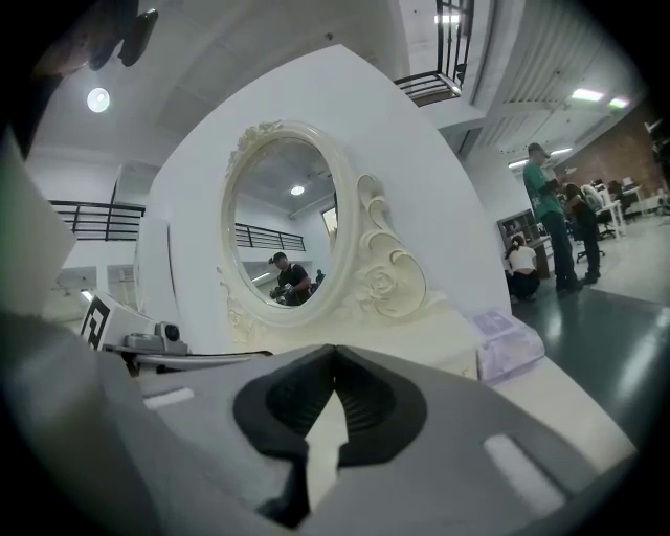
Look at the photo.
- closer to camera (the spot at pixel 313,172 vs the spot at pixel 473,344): spot at pixel 473,344
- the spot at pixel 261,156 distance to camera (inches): 18.8
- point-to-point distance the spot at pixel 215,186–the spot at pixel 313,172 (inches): 22.1
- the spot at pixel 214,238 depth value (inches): 23.2
